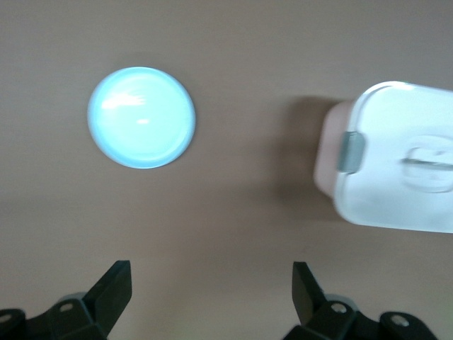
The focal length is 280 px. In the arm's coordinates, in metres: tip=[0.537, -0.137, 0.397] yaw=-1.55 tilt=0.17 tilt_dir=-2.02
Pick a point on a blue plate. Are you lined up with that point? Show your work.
Blue plate: at (140, 109)
Where the gripper would land: (194, 172)
Error right in the image ≈ -0.094 m
Error up in the image ≈ 0.126 m
Image right, in the arm's axes = (cos(yaw), sin(yaw)) = (cos(-1.55), sin(-1.55)) = (0.021, -1.000)
Image up, in the arm's axes = (-sin(yaw), cos(yaw)) = (1.000, 0.021)
Move = error right × image right + error up × image up = -0.094 × (0.021, -1.000) + 0.126 × (1.000, 0.021) = (0.124, 0.097) m
Goal = tip + move = (0.537, -0.137) + (0.124, 0.097) = (0.661, -0.040) m
Length of the move = √(0.124² + 0.097²) = 0.157 m
Lined up (within 0.02 m)? 0.157 ≥ 0.02, so no
